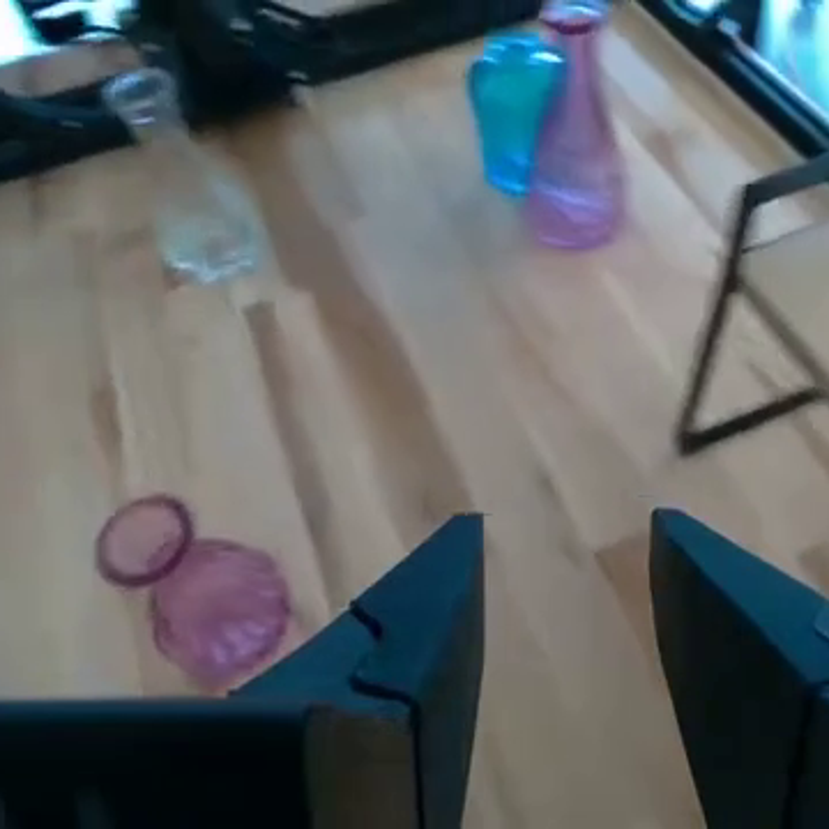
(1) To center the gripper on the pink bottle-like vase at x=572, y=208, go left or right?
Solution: right
